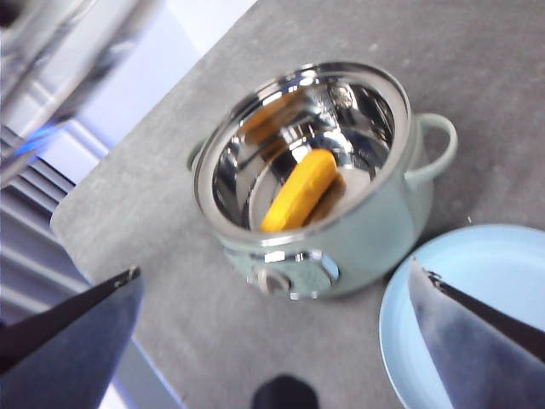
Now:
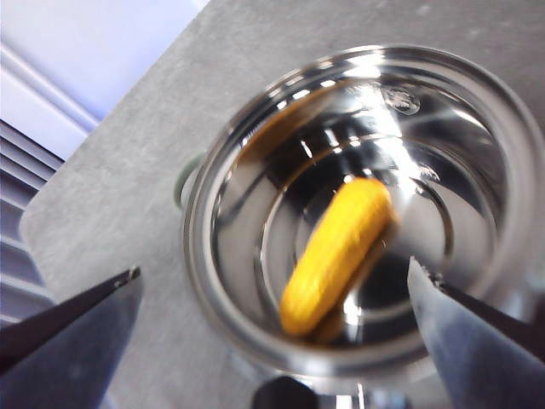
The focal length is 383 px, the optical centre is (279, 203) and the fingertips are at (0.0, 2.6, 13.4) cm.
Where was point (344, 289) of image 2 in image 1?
[304, 222]
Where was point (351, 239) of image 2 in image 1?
[307, 185]
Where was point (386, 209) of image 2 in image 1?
[332, 168]
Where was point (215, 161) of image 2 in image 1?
[219, 136]
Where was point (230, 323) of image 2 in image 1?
[227, 226]
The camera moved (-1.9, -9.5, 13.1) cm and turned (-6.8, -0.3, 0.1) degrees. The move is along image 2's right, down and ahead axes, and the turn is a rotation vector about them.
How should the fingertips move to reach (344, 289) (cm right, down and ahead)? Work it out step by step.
In image 1: (304, 222)
Lens distortion: small
Without the rotation = (304, 222) rotated by (6.8, 0.3, -0.1) degrees = (306, 176)
Shift in y = 176 - 289 = -113 px
Pixels from centre = 176 - 203 = -27 px
Depth = (focal length · move down - pixels from centre · move ahead) / shift = (383 · (-9.5) - (-27) · 13.1) / (-113) = (-3638.5 - (-353.7)) / (-113) = -3284.8 / (-113) = 29.1 cm
Right of the camera = (x - centre x) · depth / focal length = (344 - 279) · 29.1 / 383 = 4.9 cm
Down from the camera = (y - centre y) · depth / focal length = (289 - 203) · 29.1 / 383 = 6.5 cm
Offset = (right, down, depth) - fingertips = (4.9, 6.5, 29.1) - (0.0, 2.6, 13.4) = (4.9, 3.9, 15.7) cm
Would the fingertips close on that exact spot? no
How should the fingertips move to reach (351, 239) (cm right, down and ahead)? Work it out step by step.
In image 1: (307, 185)
Lens distortion: small
Without the rotation = (307, 185) rotated by (6.8, 0.3, -0.1) degrees = (309, 139)
Shift in y = 139 - 239 = -100 px
Pixels from centre = 139 - 203 = -64 px
Depth = (focal length · move down - pixels from centre · move ahead) / shift = (383 · (-9.5) - (-64) · 13.1) / (-100) = (-3638.5 - (-838.4)) / (-100) = -2800.1 / (-100) = 28.0 cm
Right of the camera = (x - centre x) · depth / focal length = (351 - 279) · 28.0 / 383 = 5.3 cm
Down from the camera = (y - centre y) · depth / focal length = (239 - 203) · 28.0 / 383 = 2.6 cm
Offset = (right, down, depth) - fingertips = (5.3, 2.6, 28.0) - (0.0, 2.6, 13.4) = (5.3, 0.0, 14.6) cm
Would the fingertips close on that exact spot? no
